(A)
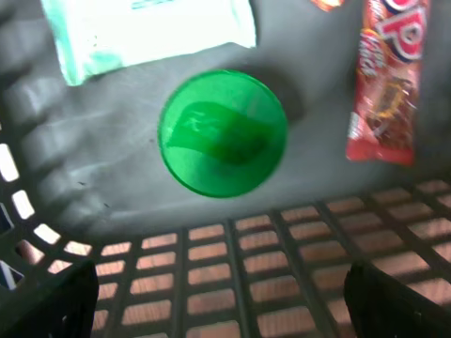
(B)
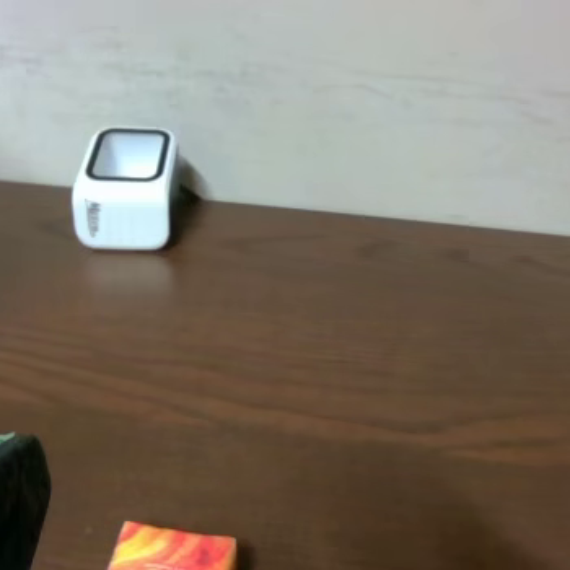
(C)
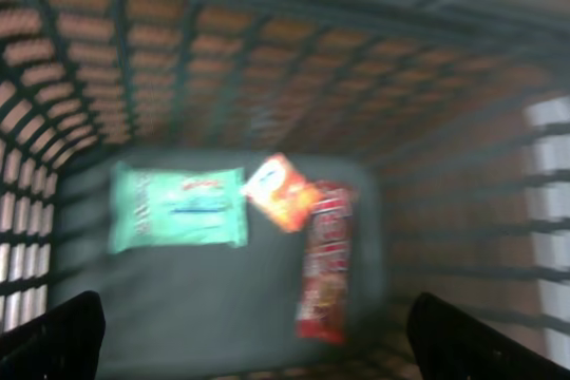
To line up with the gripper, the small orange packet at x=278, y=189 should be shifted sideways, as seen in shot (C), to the left.
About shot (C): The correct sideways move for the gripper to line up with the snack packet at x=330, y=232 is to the right.
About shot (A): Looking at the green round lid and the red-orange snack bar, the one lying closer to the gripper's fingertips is the green round lid.
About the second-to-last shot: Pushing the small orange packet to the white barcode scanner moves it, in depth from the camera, farther
